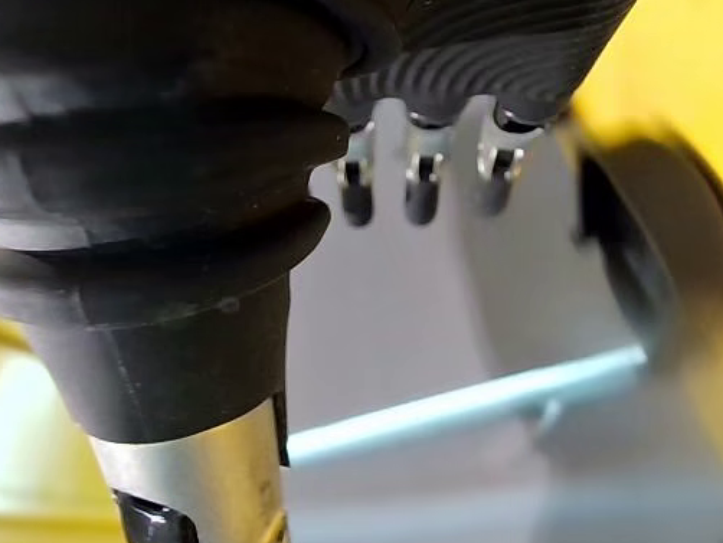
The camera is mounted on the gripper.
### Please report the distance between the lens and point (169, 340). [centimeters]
roughly 6.8 centimeters

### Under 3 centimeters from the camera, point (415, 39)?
no

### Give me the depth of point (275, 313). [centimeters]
roughly 7.9 centimeters

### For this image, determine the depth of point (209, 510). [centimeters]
roughly 8.9 centimeters

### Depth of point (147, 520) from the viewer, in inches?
roughly 3.5 inches

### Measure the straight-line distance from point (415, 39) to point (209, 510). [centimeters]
roughly 10.2 centimeters

